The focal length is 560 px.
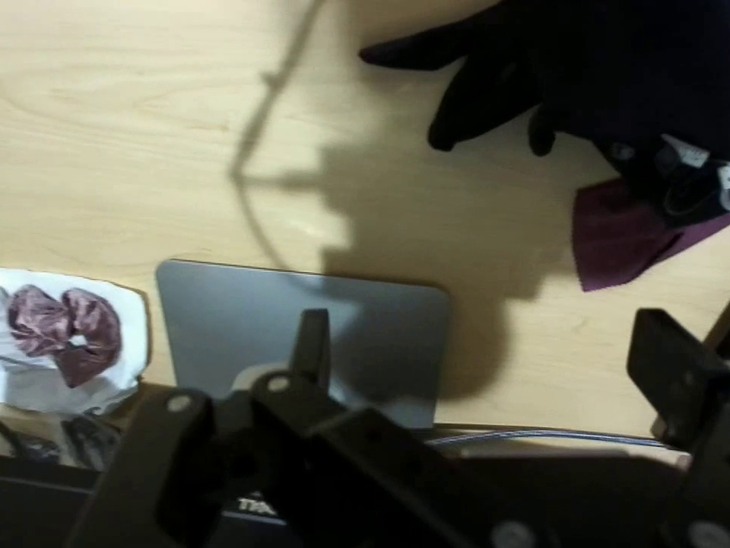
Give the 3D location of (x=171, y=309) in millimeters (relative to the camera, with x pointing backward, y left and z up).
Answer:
(-490, 168, -31)

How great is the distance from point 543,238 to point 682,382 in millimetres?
302

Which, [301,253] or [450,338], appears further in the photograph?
[450,338]

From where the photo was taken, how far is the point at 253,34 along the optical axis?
0.361 metres

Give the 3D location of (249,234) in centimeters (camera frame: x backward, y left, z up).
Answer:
(-44.8, 9.2, 3.1)

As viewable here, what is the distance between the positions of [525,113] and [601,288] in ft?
0.526

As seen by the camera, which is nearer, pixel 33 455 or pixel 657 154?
pixel 657 154

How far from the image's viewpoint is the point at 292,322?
1.588 ft

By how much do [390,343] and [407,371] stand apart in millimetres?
36

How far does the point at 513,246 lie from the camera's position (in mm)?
429

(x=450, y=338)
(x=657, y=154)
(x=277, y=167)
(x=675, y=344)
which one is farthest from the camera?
(x=450, y=338)

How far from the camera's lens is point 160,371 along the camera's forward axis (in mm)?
538

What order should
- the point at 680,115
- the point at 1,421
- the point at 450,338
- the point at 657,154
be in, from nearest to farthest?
the point at 680,115
the point at 657,154
the point at 450,338
the point at 1,421

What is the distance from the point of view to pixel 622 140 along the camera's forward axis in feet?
1.070

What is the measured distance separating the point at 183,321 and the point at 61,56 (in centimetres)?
22.5

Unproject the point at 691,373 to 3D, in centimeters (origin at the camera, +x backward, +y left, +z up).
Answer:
(-12.8, -7.6, -2.3)

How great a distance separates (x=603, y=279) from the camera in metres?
0.435

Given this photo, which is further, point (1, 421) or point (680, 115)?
point (1, 421)

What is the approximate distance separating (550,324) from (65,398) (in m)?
0.460

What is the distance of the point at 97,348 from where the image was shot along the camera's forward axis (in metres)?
0.500

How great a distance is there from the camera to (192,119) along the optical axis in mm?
398

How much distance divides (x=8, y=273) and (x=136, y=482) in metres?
0.488

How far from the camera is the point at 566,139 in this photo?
378 mm
